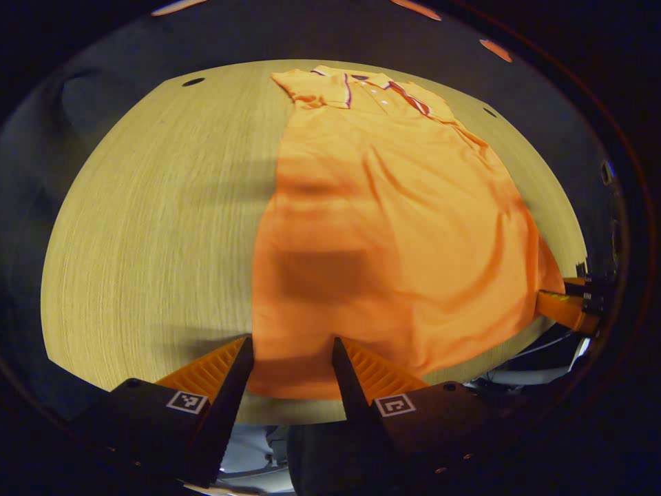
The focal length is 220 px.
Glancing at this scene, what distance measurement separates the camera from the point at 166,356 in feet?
0.387

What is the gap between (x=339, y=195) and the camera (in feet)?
0.612

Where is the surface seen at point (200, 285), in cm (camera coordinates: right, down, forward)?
(-9.8, 3.3, 14.4)

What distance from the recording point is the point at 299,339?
0.467 feet

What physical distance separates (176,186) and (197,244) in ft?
0.279

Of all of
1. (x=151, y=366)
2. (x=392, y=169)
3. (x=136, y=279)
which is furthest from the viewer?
(x=392, y=169)

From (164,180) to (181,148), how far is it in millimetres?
61

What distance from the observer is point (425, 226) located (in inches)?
7.26

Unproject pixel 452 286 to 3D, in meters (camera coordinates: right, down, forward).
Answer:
(0.108, 0.037, 0.168)

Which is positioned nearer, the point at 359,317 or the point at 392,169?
the point at 359,317

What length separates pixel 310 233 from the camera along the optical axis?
0.560 ft

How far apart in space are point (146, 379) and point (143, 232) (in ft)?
0.518

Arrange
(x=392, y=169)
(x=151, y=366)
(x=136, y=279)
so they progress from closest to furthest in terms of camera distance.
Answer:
(x=151, y=366), (x=136, y=279), (x=392, y=169)

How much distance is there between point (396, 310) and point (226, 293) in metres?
0.129

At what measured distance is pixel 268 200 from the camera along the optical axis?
0.180 m

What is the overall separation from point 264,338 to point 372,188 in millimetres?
168

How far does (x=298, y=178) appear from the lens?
19.0cm

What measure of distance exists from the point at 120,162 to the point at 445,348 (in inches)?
18.28

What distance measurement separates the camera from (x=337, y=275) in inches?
6.37

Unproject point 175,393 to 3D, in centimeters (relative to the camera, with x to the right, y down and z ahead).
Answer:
(-5.9, 6.8, 5.3)

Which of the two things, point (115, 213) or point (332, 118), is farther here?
point (332, 118)

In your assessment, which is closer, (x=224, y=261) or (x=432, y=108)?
(x=224, y=261)

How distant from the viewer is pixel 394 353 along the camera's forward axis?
146 millimetres
